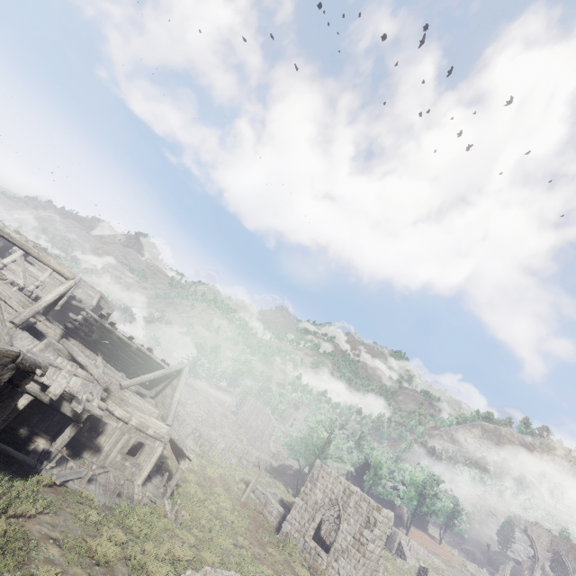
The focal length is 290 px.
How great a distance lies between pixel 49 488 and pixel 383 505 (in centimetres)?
5486

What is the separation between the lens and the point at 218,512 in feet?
63.8

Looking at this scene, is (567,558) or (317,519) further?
(567,558)

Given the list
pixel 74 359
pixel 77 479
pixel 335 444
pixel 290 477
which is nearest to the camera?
pixel 77 479

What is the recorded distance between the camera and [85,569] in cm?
748

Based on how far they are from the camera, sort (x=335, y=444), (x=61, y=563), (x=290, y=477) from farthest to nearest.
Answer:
(x=290, y=477) > (x=335, y=444) > (x=61, y=563)

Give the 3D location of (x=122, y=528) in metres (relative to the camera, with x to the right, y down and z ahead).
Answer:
(-6.41, 9.35, 11.18)

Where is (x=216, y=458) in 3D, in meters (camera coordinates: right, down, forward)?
(-7.09, 16.90, 28.53)

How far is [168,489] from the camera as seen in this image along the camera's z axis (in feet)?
54.5

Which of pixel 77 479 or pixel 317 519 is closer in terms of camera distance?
pixel 77 479

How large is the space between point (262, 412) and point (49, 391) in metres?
47.0

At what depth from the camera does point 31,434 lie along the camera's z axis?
13305 millimetres

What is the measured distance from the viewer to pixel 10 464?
1128 cm

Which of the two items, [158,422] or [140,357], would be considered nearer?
[158,422]

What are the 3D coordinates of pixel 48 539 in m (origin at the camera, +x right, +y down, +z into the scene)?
(-6.79, 7.12, 8.15)

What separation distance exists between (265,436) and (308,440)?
16808mm

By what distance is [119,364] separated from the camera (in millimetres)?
22406

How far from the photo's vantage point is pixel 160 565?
29.8 ft

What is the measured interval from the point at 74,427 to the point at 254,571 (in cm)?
1031

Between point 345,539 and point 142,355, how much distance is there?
60.6 ft

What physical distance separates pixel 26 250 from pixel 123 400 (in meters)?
10.5

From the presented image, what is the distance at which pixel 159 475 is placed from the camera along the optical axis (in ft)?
63.1

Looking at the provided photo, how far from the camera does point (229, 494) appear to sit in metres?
23.8
